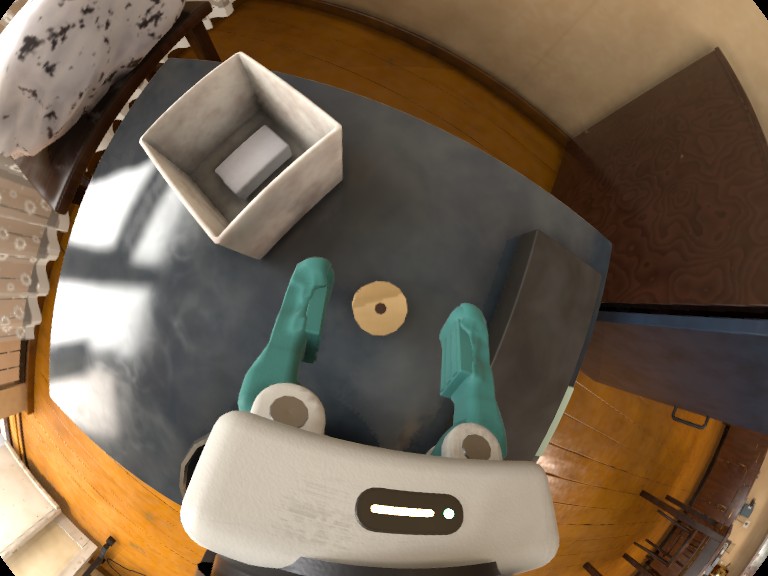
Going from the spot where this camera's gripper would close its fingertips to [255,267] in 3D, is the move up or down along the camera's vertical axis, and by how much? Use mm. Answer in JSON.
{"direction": "up", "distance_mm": 21}

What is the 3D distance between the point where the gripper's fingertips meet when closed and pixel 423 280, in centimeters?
8.2

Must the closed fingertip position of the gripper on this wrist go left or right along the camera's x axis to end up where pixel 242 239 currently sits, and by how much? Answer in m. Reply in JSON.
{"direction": "left", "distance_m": 0.078}

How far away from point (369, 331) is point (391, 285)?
1.10 inches

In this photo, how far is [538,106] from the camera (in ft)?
2.347

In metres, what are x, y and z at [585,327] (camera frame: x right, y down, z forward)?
(0.168, 0.033, 0.192)

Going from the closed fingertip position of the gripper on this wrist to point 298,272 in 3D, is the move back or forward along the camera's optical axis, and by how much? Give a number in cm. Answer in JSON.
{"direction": "back", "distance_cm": 2.0}

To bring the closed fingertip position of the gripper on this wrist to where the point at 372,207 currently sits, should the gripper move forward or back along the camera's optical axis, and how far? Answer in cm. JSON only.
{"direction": "forward", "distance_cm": 7.3}

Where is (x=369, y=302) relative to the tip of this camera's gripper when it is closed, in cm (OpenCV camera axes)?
(-1.1, 0.1, 3.0)

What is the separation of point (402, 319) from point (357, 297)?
28 millimetres

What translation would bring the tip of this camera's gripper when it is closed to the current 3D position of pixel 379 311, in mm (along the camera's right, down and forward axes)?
(-5, 6, 30)

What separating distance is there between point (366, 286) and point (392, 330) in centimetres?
2.8

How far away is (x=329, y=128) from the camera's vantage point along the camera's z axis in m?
0.131

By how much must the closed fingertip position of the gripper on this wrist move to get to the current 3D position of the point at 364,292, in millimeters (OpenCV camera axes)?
(-14, -4, 29)

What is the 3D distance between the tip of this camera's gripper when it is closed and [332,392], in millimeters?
103

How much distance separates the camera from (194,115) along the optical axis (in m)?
0.132

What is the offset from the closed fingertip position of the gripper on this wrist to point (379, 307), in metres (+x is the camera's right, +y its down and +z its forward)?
(-0.005, 0.004, 0.030)

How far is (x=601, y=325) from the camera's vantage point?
0.357 meters

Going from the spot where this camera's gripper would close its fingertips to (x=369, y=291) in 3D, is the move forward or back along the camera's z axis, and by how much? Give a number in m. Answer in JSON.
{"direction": "forward", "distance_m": 0.030}

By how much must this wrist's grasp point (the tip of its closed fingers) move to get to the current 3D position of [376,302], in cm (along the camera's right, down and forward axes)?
(-0.7, 0.1, 3.0)
